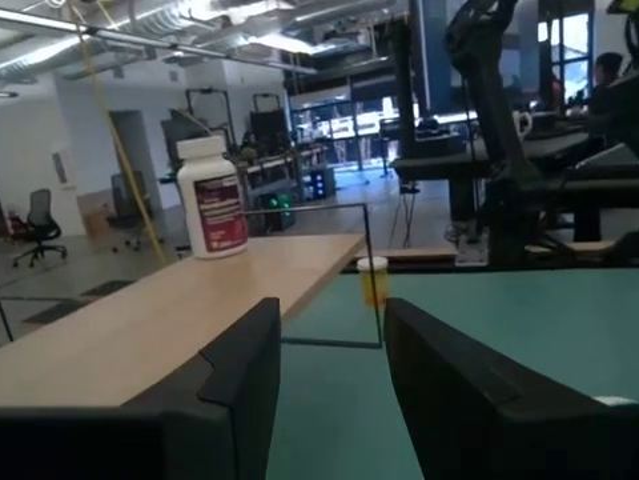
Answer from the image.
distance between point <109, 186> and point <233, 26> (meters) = 2.38
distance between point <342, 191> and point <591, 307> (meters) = 3.92
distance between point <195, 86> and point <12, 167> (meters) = 2.29
